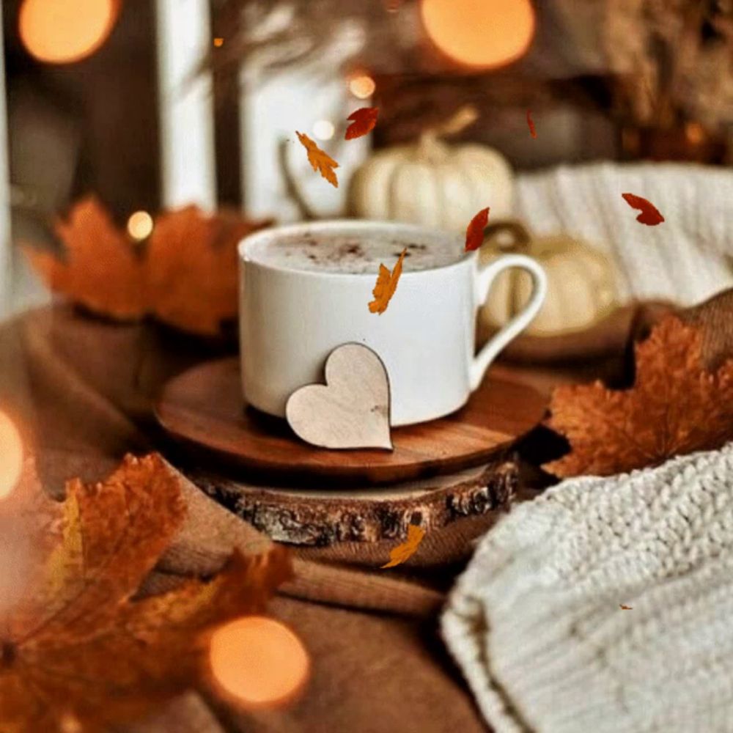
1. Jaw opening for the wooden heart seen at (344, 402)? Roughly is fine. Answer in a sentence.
I'd say 4 cm.
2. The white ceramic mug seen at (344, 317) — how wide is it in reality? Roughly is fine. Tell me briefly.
roughly 8 cm
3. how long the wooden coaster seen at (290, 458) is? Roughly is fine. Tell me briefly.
Probably 14 cm.
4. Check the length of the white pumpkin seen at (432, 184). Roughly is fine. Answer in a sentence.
It measures roughly 8 cm.
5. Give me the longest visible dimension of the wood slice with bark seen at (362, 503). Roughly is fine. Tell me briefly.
Approximately 12 cm.
